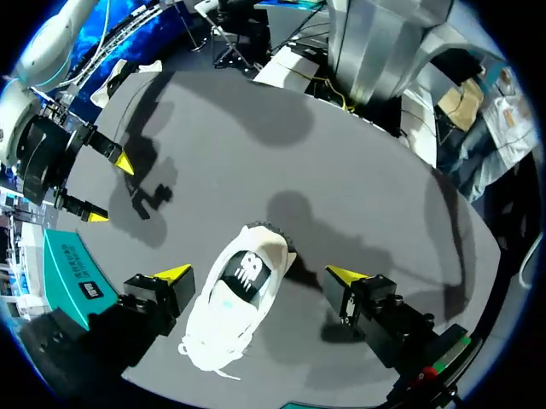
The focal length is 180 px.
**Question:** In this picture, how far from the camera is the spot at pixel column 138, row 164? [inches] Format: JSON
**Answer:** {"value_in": 13}

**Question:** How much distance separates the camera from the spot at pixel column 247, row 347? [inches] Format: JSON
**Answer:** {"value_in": 10}

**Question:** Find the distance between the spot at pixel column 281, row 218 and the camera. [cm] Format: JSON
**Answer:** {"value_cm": 29}

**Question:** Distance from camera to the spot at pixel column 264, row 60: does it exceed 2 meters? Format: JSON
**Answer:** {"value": false}

